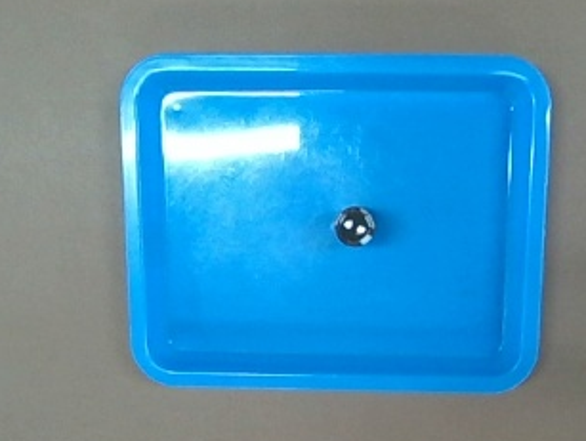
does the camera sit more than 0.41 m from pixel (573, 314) Yes.
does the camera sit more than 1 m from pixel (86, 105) No.
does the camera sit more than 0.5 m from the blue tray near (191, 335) Yes.
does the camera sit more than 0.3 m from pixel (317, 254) Yes.
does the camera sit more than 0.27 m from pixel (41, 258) Yes.
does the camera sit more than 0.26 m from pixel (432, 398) Yes.
